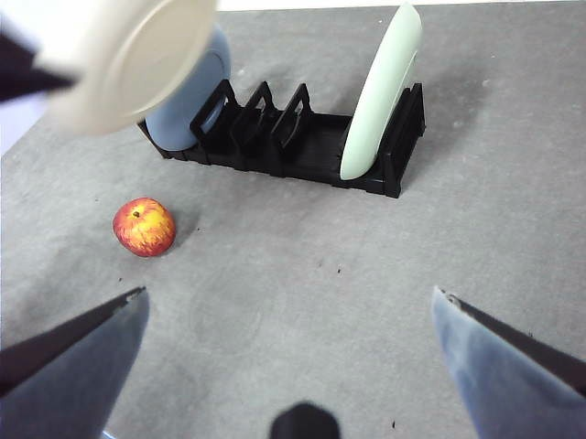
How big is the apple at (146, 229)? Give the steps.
Actual span ≈ 7.7 cm
Opposite edges: (125, 205), (164, 249)
Apparent span = √((164 − 125)² + (249 − 205)²) = 59 px
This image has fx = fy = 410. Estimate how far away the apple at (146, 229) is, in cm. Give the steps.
Distance = focal length × actual span ÷ apparent span = 410 × 7.7 ÷ 59 = 53.5 cm
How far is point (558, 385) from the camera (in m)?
0.067
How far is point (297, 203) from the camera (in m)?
0.542
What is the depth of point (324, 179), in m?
0.541
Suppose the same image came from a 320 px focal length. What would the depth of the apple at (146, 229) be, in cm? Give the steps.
Distance = focal length × actual span ÷ apparent span = 320 × 7.7 ÷ 59 = 41.8 cm
